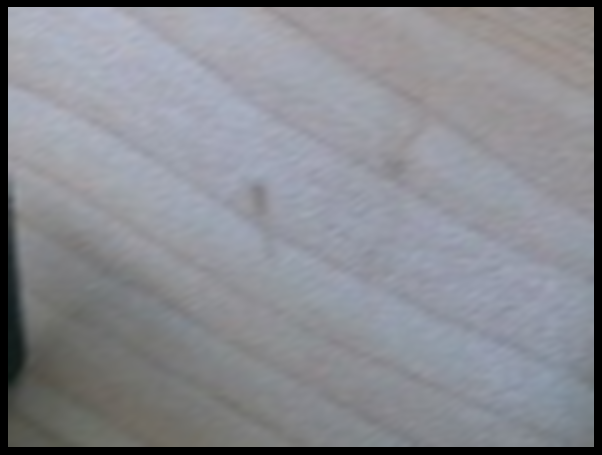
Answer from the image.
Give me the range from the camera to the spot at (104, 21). 12.6cm
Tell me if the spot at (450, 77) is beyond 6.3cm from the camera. yes
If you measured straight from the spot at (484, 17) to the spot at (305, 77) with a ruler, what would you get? 2.7cm
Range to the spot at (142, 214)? 11.4cm
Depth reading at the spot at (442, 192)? 11.6cm
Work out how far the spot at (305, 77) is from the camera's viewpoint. 12.2cm
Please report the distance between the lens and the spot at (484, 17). 12.7cm
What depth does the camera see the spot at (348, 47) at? 12.4cm
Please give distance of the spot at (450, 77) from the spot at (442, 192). 1.7cm
